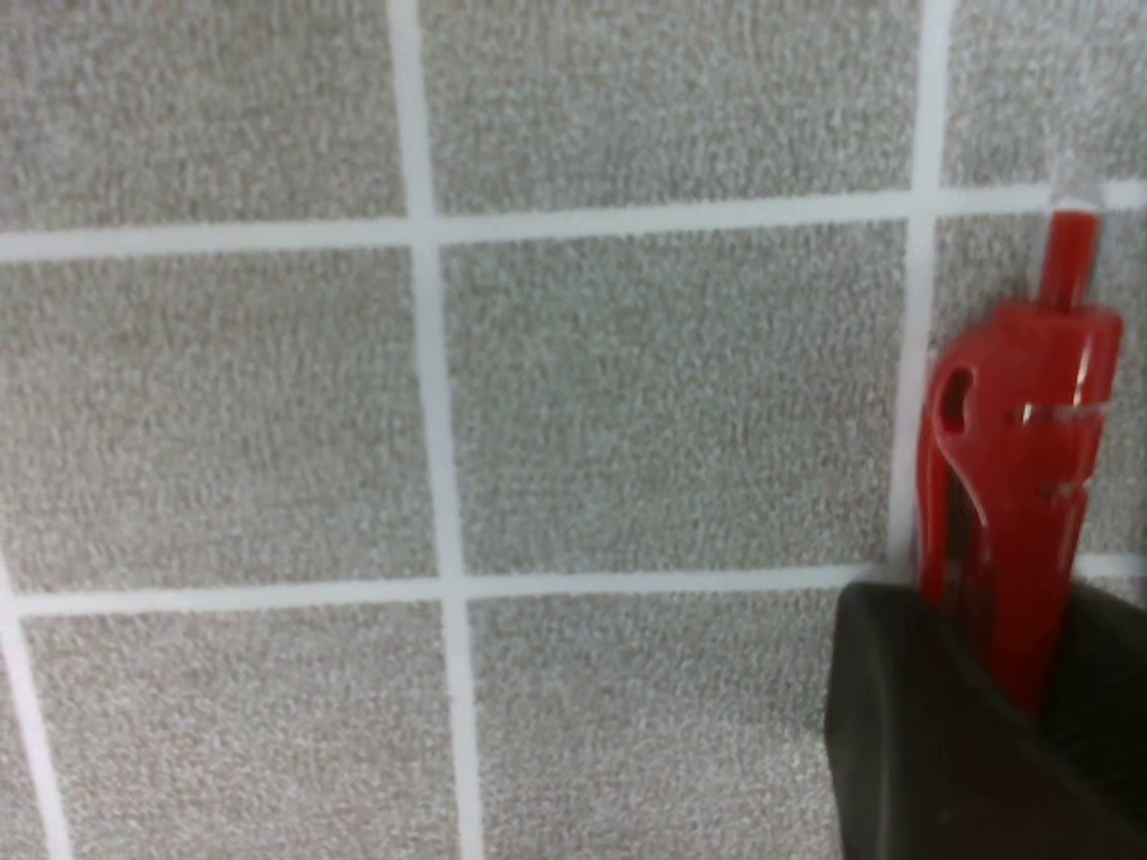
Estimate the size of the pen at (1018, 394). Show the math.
Real size ≈ 4.2 cm
Endpoints: (968, 628), (1060, 204)
Size in pixels = √((1060 - 968)² + (628 - 204)²) = 434 px
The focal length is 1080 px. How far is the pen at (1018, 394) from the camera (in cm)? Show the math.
Depth = focal length × real size / size in pixels = 1080 × 4.2 / 434 = 10.5 cm
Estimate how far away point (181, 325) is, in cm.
10.6
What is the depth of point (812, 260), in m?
0.105
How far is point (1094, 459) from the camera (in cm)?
10.3
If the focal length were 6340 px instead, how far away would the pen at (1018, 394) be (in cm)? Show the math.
Depth = focal length × real size / size in pixels = 6340 × 4.2 / 434 = 61.4 cm
